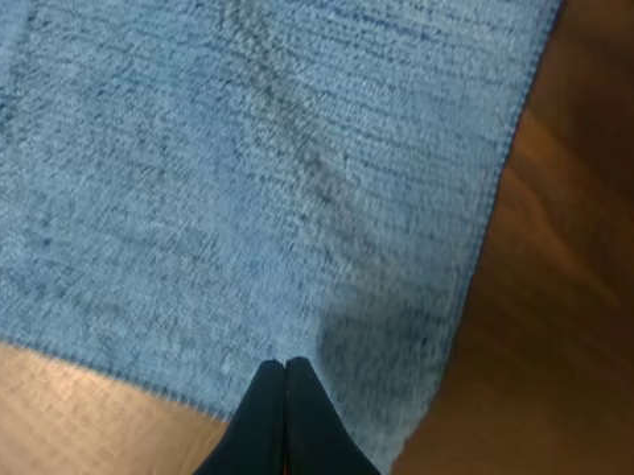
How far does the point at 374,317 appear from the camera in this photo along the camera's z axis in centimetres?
12.7

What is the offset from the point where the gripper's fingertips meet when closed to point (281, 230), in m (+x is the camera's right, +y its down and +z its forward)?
(-0.002, -0.037, 0.031)

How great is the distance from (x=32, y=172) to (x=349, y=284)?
0.339ft

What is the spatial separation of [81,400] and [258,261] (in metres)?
0.07

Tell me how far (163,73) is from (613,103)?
0.13 meters

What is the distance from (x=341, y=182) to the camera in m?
0.13

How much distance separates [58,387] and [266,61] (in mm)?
119

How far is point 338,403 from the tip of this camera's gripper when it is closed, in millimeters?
40

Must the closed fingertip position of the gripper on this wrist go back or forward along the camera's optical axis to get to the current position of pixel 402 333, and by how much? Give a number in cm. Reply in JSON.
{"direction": "forward", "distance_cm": 3.3}

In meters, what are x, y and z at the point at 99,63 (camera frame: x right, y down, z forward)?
(-0.066, -0.053, 0.123)

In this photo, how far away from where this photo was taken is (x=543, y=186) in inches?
4.93

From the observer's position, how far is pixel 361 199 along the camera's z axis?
12.6 cm

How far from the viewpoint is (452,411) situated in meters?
0.13

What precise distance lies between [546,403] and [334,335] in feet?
0.21

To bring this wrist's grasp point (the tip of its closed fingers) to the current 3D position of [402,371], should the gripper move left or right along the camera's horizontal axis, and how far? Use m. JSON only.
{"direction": "right", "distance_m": 0.033}

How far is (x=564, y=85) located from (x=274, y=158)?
0.273 ft

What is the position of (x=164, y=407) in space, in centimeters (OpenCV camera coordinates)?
(-4.7, 5.2, 12.8)

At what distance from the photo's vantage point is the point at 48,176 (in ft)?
0.41

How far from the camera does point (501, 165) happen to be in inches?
4.92

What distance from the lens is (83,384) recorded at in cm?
12.8

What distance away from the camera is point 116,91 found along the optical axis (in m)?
0.12

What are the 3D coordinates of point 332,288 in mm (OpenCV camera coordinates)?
(4, 15, 127)
